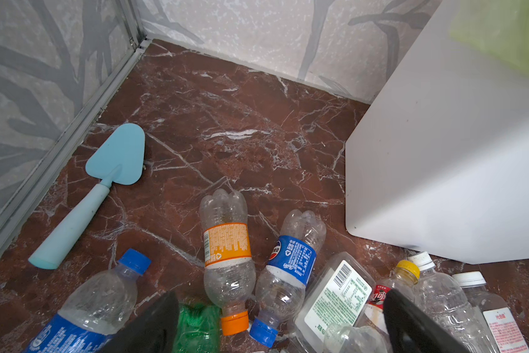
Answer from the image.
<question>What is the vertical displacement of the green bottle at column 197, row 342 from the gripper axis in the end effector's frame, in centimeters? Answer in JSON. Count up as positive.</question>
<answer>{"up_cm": -13.9}</answer>
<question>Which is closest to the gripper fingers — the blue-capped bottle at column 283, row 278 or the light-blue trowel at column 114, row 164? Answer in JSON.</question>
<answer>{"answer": "blue-capped bottle"}</answer>
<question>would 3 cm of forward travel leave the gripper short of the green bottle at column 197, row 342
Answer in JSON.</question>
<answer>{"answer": true}</answer>
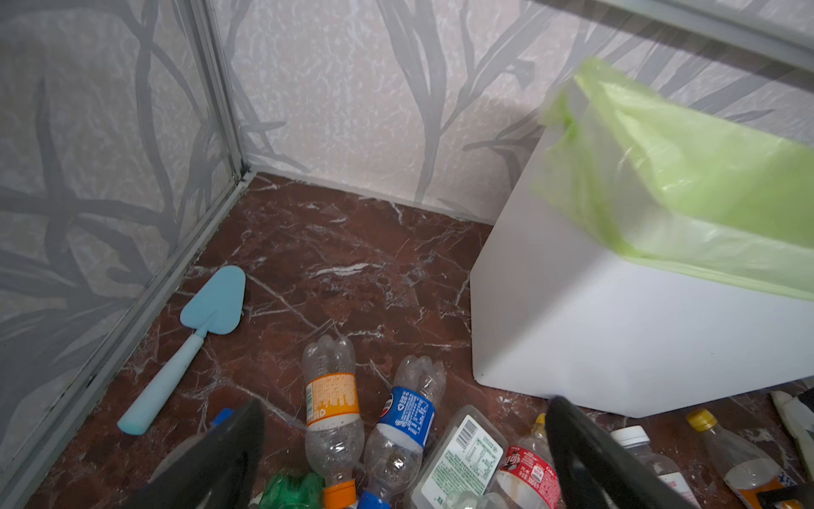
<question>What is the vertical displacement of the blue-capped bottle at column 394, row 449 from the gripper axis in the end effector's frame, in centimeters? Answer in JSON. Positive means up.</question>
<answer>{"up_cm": -21.4}</answer>
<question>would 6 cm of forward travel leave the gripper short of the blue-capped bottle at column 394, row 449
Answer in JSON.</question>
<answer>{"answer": true}</answer>
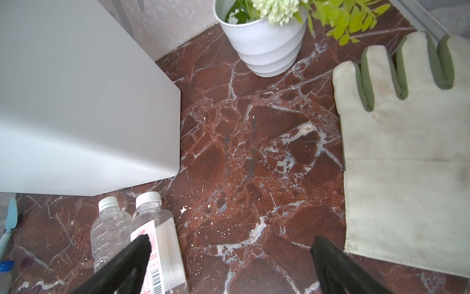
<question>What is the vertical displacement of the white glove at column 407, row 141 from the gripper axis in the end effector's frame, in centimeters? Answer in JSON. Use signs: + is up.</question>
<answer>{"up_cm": 1.0}</answer>
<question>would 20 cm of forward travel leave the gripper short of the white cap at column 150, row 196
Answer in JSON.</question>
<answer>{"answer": false}</answer>
